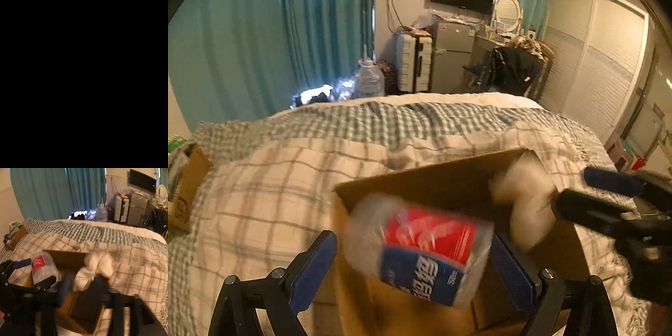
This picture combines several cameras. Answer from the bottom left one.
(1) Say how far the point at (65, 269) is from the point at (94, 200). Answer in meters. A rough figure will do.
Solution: Approximately 2.14 m.
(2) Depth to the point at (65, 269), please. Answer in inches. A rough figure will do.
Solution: Approximately 12 in.
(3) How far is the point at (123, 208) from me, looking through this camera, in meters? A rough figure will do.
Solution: Approximately 1.39 m.
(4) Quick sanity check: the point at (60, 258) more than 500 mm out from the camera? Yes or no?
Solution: No.
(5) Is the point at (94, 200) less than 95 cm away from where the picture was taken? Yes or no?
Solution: No.
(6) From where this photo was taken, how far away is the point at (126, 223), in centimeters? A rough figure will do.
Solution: Approximately 166 cm.
